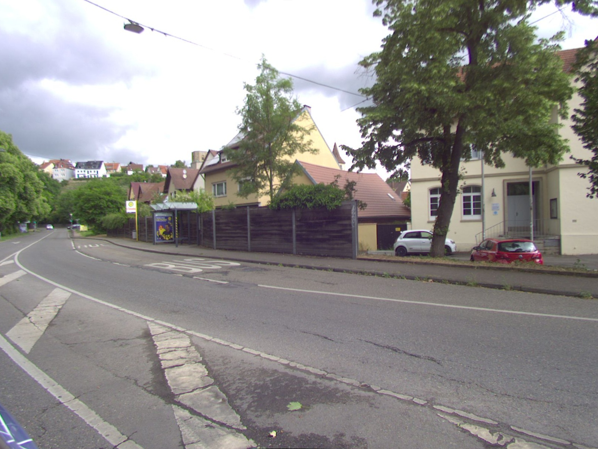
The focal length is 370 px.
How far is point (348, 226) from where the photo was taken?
13.5m

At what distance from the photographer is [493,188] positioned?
76.5ft

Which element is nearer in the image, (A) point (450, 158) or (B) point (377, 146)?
(A) point (450, 158)

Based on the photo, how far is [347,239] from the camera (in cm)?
1352

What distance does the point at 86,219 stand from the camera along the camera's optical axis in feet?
157

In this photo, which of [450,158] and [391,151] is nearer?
[450,158]

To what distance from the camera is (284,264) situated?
12956mm

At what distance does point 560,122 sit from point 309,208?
350 inches

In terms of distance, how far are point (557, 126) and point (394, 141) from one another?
6.49 m

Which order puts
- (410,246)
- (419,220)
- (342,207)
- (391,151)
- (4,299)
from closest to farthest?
(4,299)
(342,207)
(391,151)
(410,246)
(419,220)

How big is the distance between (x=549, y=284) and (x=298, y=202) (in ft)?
29.3

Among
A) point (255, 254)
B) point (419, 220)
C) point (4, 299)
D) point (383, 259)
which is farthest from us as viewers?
point (419, 220)

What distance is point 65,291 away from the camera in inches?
351

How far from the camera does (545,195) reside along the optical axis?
880 inches

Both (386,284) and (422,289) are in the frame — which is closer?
(422,289)

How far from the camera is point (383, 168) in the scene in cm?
1643

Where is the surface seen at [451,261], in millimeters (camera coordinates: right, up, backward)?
(4751, -1112, -11737)

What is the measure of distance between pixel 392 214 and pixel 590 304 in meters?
26.3

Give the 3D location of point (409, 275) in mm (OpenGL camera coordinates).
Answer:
(2836, -1281, -9671)

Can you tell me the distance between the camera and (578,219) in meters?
19.7

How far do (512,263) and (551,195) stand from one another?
1390 centimetres

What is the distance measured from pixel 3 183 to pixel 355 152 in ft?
173

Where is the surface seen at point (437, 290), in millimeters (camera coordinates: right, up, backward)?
(3007, -1386, -8162)
